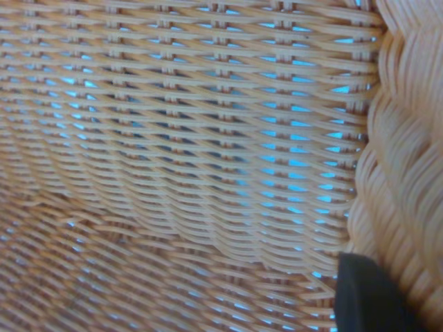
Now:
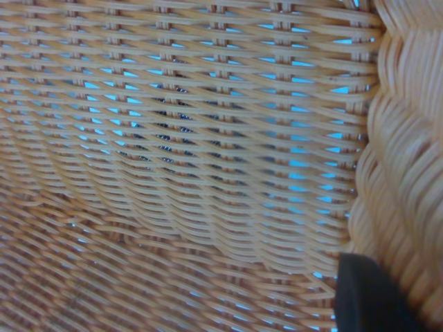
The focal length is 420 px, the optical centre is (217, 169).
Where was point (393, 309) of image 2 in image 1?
on the gripper
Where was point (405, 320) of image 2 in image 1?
on the gripper
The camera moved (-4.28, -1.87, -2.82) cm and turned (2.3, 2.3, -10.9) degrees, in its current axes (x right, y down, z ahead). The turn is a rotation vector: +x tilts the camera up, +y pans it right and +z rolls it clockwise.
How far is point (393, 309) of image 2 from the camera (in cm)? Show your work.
Same point in image 1: it moves with the camera, so can't triangulate
Depth by eye ~ 8.8 cm
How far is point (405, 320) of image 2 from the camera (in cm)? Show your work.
Same point in image 1: it moves with the camera, so can't triangulate
Depth by eye ~ 8.3 cm
